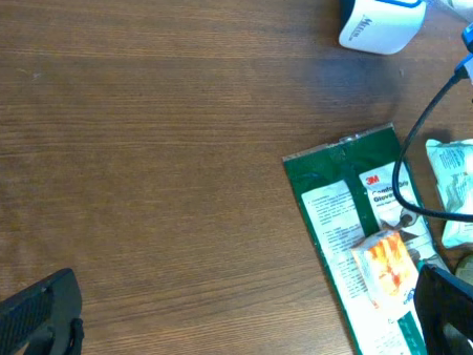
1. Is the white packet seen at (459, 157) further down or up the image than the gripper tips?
up
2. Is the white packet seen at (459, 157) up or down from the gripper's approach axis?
down
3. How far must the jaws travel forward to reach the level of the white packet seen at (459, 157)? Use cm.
27.9 cm
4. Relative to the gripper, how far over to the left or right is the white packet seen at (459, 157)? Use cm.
23.8 cm right
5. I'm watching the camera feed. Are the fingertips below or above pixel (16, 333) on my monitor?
above
